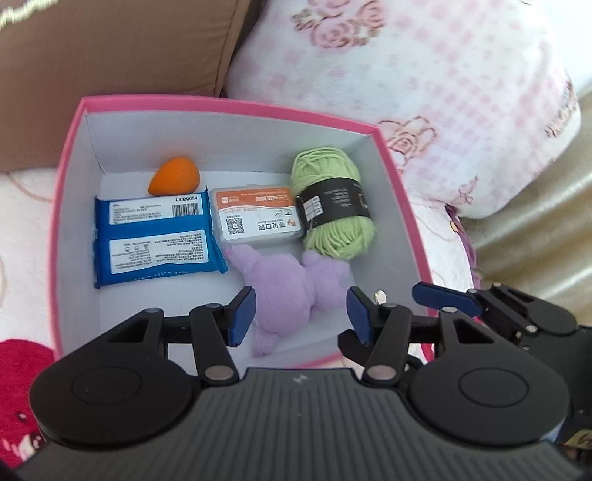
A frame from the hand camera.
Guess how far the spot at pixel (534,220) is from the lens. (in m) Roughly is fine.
Estimated at 0.55 m.
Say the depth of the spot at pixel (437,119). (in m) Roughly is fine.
Around 0.28 m.
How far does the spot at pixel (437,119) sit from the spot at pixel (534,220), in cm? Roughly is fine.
It's about 56 cm.
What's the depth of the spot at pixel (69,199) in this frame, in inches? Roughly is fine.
Approximately 5 in.
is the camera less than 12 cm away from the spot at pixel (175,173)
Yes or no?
No
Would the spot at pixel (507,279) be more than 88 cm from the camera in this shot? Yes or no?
No
